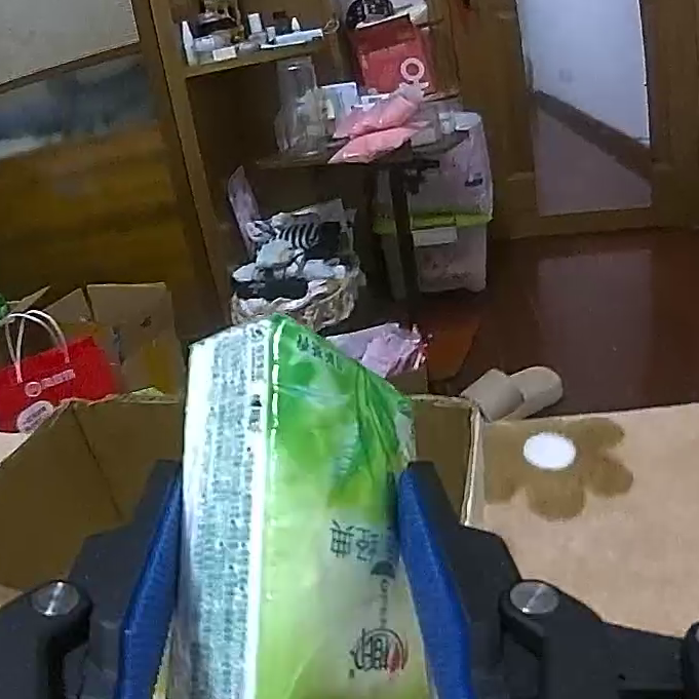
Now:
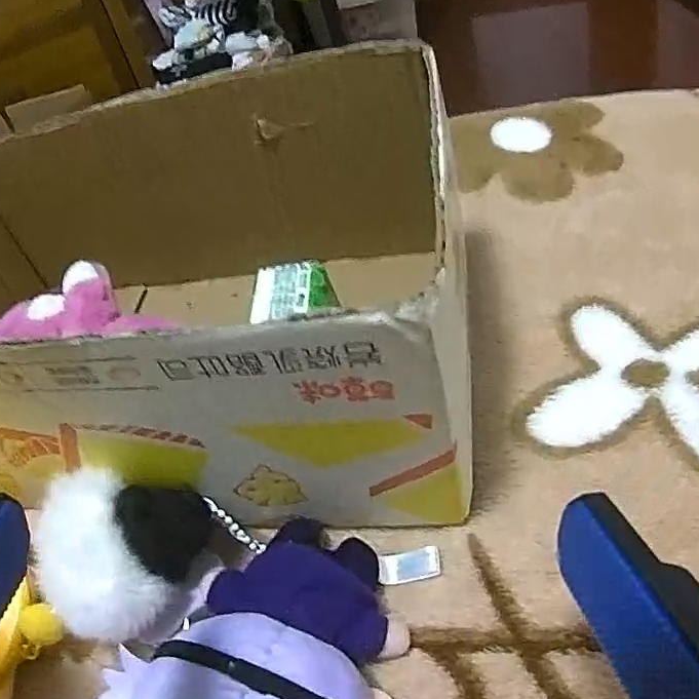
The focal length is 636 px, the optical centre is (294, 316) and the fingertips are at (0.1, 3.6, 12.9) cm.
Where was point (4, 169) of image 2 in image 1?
[106, 421]
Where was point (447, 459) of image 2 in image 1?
out of view
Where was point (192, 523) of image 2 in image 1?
out of view
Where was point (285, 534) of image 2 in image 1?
out of view
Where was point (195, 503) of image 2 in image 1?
out of view
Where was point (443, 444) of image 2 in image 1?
out of view
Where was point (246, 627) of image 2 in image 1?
out of view
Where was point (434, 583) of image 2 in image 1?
out of view
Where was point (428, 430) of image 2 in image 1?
out of view
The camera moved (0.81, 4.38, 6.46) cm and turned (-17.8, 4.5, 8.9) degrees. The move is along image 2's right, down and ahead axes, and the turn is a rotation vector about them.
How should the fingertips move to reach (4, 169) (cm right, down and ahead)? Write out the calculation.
In image 1: (106, 421)
Lens distortion: too large to triangulate
Estimated depth ≈ 29.4 cm
Right of the camera ≈ -14.8 cm
Down from the camera ≈ -7.5 cm
From the fingertips = (right, down, depth) − fingertips = (-14.8, -7.5, 29.4) − (0.1, 3.6, 12.9) = (-14.9, -11.1, 16.5) cm
Would the fingertips close on that exact spot? no
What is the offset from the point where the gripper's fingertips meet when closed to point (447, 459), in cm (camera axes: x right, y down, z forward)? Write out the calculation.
In image 1: out of view, so can't triangulate
Estimated depth ≈ 17.3 cm
Right of the camera ≈ 4.3 cm
Down from the camera ≈ 4.0 cm
From the fingertips = (right, down, depth) − fingertips = (4.3, 4.0, 17.3) − (0.1, 3.6, 12.9) = (4.2, 0.4, 4.4) cm
Would the fingertips close on that exact spot? no
